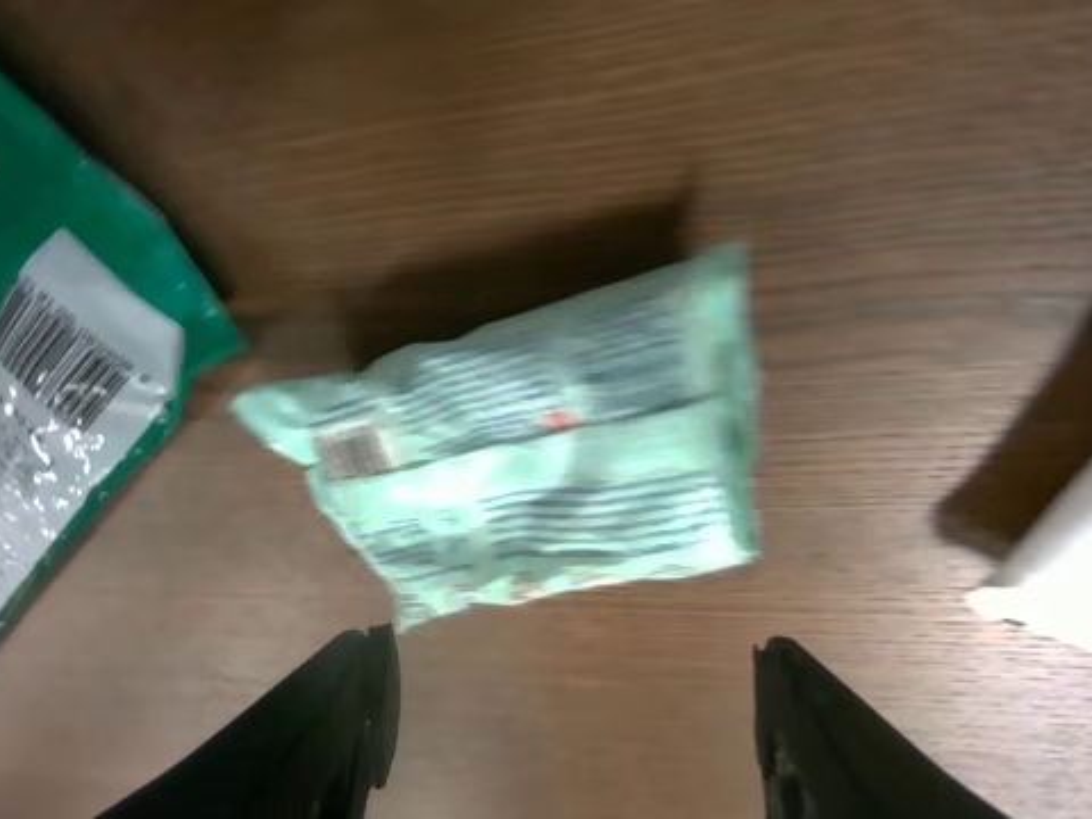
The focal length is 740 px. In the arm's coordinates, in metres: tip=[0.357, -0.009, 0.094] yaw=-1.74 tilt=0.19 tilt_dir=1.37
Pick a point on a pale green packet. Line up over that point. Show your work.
Pale green packet: at (526, 458)
Spot straight below the gripper: (616, 452)
Error right in the image ≈ -0.019 m
Error up in the image ≈ -0.005 m
Image right, in the arm's axes = (cos(yaw), sin(yaw)) = (cos(-1.74), sin(-1.74)) = (-0.168, -0.986)
Image up, in the arm's axes = (-sin(yaw), cos(yaw)) = (0.986, -0.168)
Move = error right × image right + error up × image up = -0.019 × (-0.168, -0.986) + (-0.005) × (0.986, -0.168) = (-0.002, 0.020) m
Target = tip + move = (0.357, -0.009) + (-0.002, 0.020) = (0.355, 0.011) m
Length of the move = √((-0.002)² + 0.020²) = 0.02010 m
Lined up before the move (within 0.02 m)? 0.02010 ≥ 0.02, so no
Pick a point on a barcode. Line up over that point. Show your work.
Barcode: at (51, 353)
Spot straight below the gripper: (616, 452)
Error right in the image ≈ -0.160 m
Error up in the image ≈ 0.000 m
Image right, in the arm's axes = (cos(yaw), sin(yaw)) = (cos(-1.74), sin(-1.74)) = (-0.168, -0.986)
Image up, in the arm's axes = (-sin(yaw), cos(yaw)) = (0.986, -0.168)
Move = error right × image right + error up × image up = -0.160 × (-0.168, -0.986) + 0.000 × (0.986, -0.168) = (0.027, 0.158) m
Target = tip + move = (0.357, -0.009) + (0.027, 0.158) = (0.384, 0.149) m
Length of the move = √(0.027² + 0.158²) = 0.160 m
Lined up before the move (within 0.02 m)? 0.160 ≥ 0.02, so no
